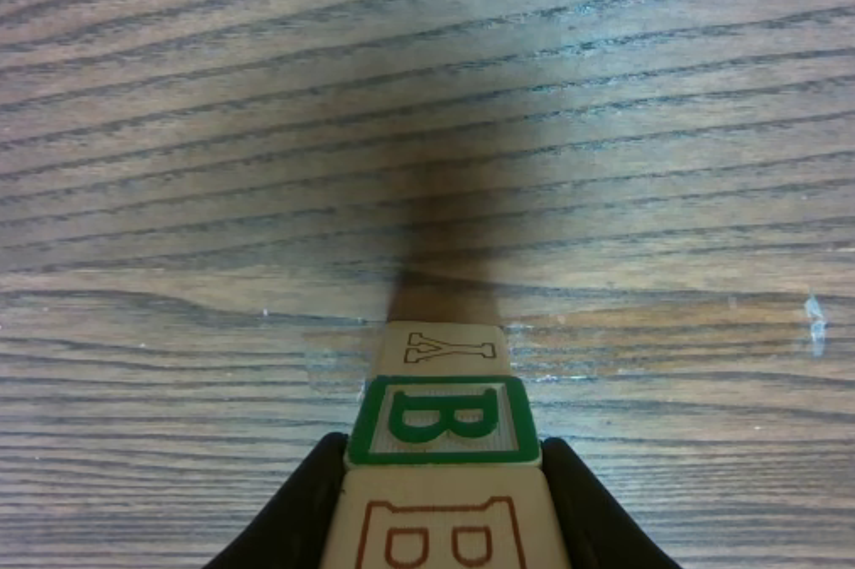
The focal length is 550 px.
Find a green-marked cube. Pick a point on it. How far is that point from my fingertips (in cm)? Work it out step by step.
Where the fingertips would meet: pixel (460, 465), depth ≈ 9.5 cm
Green-marked cube: pixel (435, 419), depth ≈ 9.0 cm
Ahead = object depth - fingertip depth = 9.0 - 9.5 = -0.5 cm
Right of the fingertips ≈ -0.4 cm
Down from the fingertips ≈ -0.9 cm
Distance = sqrt(ahead^2 + right^2 + down^2) = sqrt((-0.5)^2 + (-0.4)^2 + (-0.9)^2) = 1.1 cm
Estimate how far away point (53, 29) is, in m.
0.123
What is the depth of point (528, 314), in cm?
13.8
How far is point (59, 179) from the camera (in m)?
0.131
